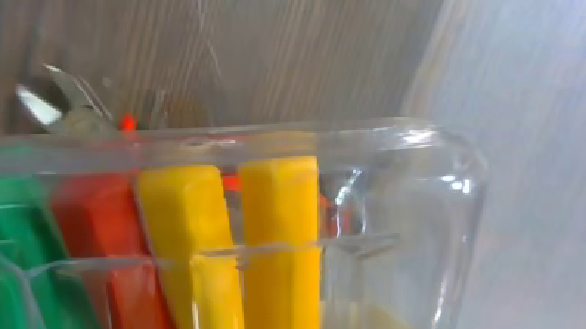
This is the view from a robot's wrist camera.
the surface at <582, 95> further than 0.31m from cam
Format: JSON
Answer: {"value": false}
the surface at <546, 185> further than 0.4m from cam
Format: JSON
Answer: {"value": false}
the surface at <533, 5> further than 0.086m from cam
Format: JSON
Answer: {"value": true}
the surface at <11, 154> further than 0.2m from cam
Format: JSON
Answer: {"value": false}
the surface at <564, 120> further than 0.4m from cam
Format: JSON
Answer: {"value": false}
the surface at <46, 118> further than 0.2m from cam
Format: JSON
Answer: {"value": false}
